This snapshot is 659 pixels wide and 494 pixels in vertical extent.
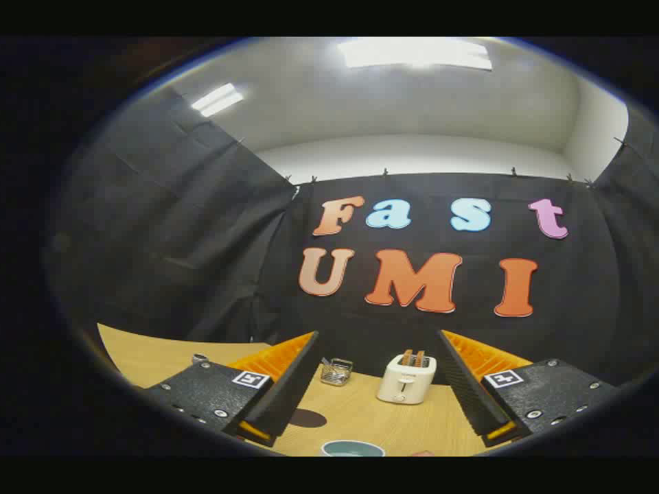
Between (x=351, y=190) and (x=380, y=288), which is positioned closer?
(x=380, y=288)

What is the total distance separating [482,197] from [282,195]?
1.293m

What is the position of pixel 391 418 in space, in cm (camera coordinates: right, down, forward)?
(12.2, 48.3, 37.6)

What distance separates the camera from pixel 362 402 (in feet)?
1.592

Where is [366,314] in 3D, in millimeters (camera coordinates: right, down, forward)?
(159, 347, 953)

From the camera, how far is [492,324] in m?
0.607

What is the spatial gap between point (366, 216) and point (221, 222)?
852mm

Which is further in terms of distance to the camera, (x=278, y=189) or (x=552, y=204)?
(x=278, y=189)

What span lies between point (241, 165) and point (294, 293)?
0.992m

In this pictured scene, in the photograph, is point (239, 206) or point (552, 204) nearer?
point (552, 204)

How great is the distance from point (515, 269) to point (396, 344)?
598 mm

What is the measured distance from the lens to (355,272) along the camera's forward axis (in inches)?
42.74

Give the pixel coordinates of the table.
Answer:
[155, 356]

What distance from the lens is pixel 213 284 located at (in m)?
1.189

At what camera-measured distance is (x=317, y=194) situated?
1.520m

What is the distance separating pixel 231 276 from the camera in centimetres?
129.0

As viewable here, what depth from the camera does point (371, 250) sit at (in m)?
1.087

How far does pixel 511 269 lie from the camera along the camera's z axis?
2.116ft
